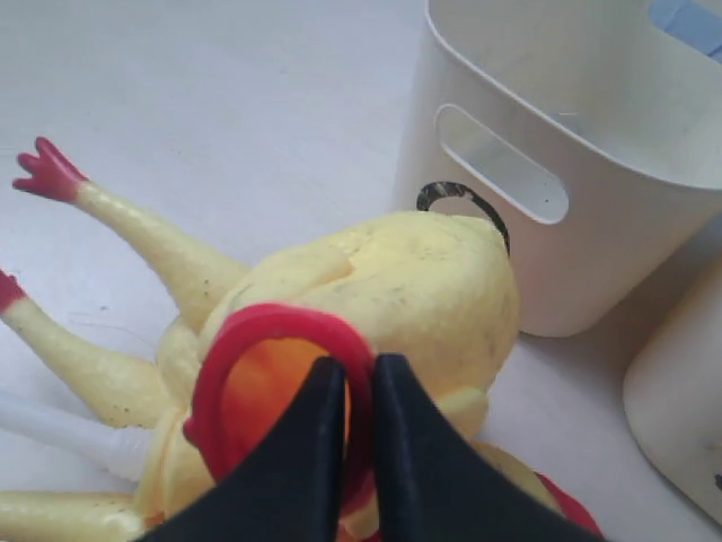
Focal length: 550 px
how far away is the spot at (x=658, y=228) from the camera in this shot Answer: 24.2 centimetres.
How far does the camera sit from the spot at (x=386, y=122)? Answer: 44.8 centimetres.
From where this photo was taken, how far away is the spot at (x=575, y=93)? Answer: 46.1 centimetres.
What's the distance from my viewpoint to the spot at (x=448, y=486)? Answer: 7.0 centimetres.
